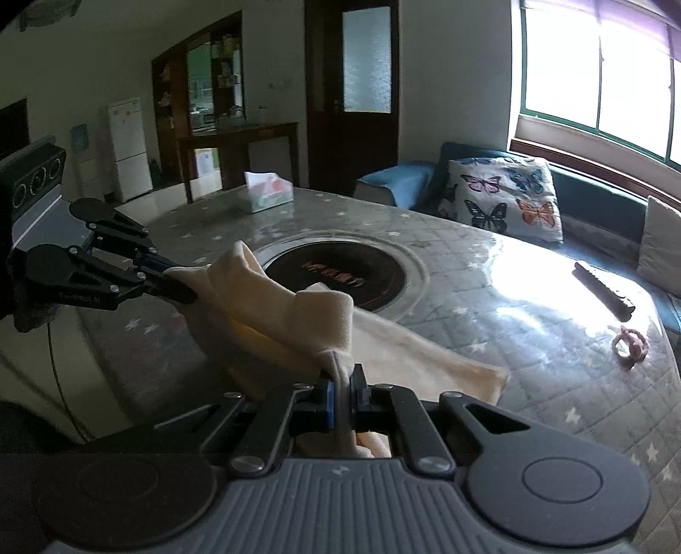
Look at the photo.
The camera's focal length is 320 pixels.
Point [508, 118] is it farther from camera than point [381, 398]? Return JSON.
Answer:
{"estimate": true}
How far is point [258, 128] from me, looking through this camera, in centimeters? Return JSON.
Answer:
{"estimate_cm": 231.0}
At which pixel can you see any tabletop, and how far away, in centimeters? Return JSON.
Answer:
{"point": [468, 313], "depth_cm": 40.9}
In this picture, how far from the camera is the round black inset plate, in centimeters? Return JSON.
Answer:
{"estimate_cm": 50.8}
Is the tissue box more distant from the camera than 30 cm? Return JSON.
Answer:
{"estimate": true}
Where in the image can you see the black remote? Return JSON.
Answer:
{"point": [602, 290]}
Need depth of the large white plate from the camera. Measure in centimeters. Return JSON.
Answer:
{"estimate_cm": null}
